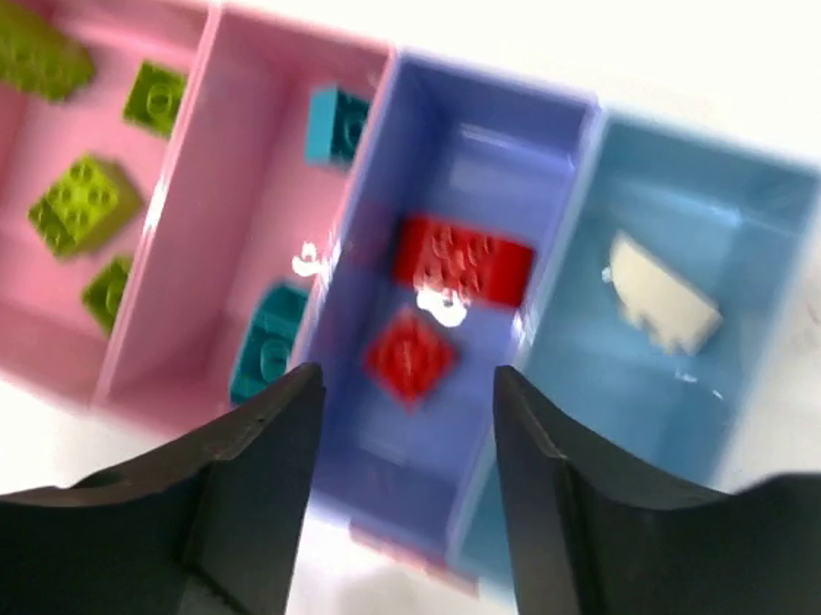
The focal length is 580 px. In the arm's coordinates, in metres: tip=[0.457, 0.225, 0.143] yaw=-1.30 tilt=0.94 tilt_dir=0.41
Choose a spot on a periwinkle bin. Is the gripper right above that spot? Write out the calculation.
Periwinkle bin: at (478, 151)
Going straight down, the gripper lands at: (467, 358)
Gap right in the image ~ 0.006 m
Gap up in the image ~ 0.096 m
Image right, in the arm's axes = (cos(yaw), sin(yaw)) = (cos(-1.30), sin(-1.30)) = (0.267, -0.964)
Image up, in the arm's axes = (-sin(yaw), cos(yaw)) = (0.964, 0.267)
Move = gap right * image right + gap up * image up = 0.006 * (0.267, -0.964) + 0.096 * (0.964, 0.267) = (0.094, 0.020) m
New position = tip + move = (0.457, 0.225) + (0.094, 0.020) = (0.551, 0.245) m
Distance to move = sqrt(0.094**2 + 0.020**2) = 0.096 m
Lined up (within 0.02 m)? 0.096 >= 0.02, so no
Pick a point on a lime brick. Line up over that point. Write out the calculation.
Lime brick: at (0, 38)
Going straight down, the gripper lands at: (467, 358)
Gap right in the image ~ -0.200 m
Gap up in the image ~ 0.143 m
Image right, in the arm's axes = (cos(yaw), sin(yaw)) = (cos(-1.30), sin(-1.30)) = (0.267, -0.964)
Image up, in the arm's axes = (-sin(yaw), cos(yaw)) = (0.964, 0.267)
Move = gap right * image right + gap up * image up = -0.200 * (0.267, -0.964) + 0.143 * (0.964, 0.267) = (0.084, 0.231) m
New position = tip + move = (0.457, 0.225) + (0.084, 0.231) = (0.541, 0.456) m
Distance to move = sqrt(0.084**2 + 0.231**2) = 0.246 m
Lined up to begin with (within 0.02 m)? 0.246 >= 0.02, so no
